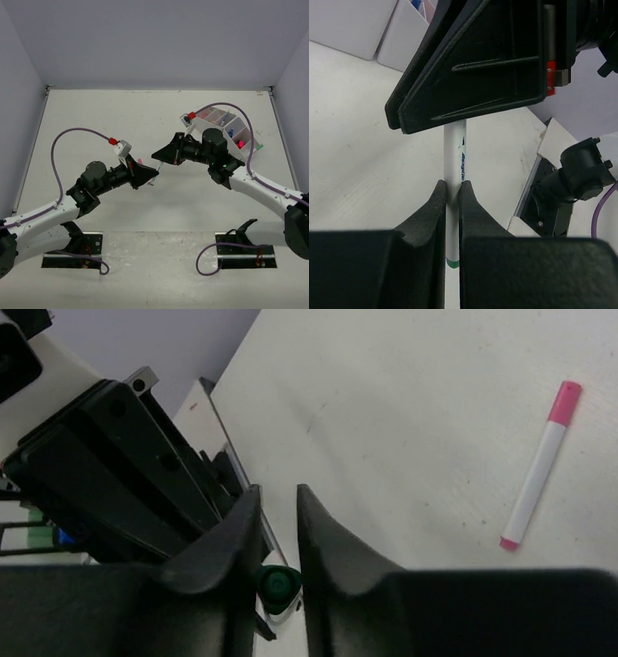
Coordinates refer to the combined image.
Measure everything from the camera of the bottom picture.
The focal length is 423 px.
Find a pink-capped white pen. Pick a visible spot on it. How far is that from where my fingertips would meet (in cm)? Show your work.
Where the fingertips would meet: at (279, 483), depth ≈ 14.9 cm
Pink-capped white pen: at (540, 465), depth ≈ 28.5 cm
Forward = object depth - fingertip depth = 28.5 - 14.9 = 13.6 cm
Right of the fingertips ≈ 17.7 cm
Down from the fingertips ≈ 0.4 cm
Distance = √(forward² + right² + down²) = √(13.6² + 17.7² + 0.4²) = 22.3 cm
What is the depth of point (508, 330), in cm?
33.9
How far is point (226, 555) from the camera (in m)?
0.09
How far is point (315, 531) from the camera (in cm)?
10.0
